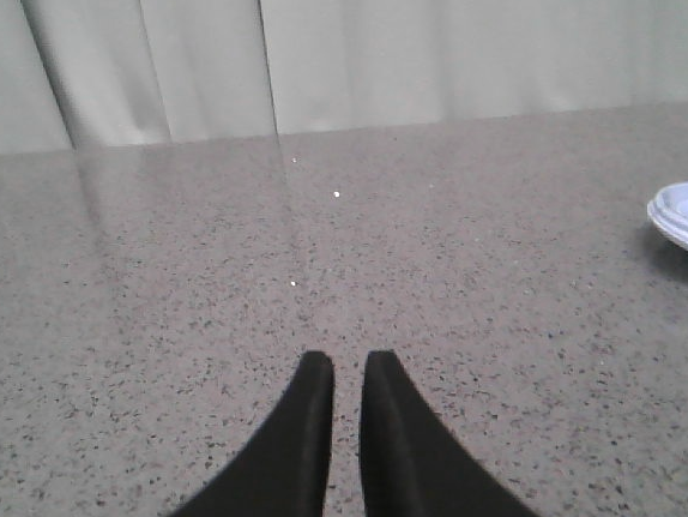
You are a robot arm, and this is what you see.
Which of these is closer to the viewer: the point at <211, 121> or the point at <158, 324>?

Comparing the point at <211, 121> and the point at <158, 324>, the smaller distance from the camera belongs to the point at <158, 324>.

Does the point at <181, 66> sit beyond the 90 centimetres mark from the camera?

No

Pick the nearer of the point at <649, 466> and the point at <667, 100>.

Between the point at <667, 100> and the point at <649, 466>, the nearer to the camera turns out to be the point at <649, 466>.

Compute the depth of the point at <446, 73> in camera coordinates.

The camera sees the point at <446, 73> at a depth of 59.5 centimetres.

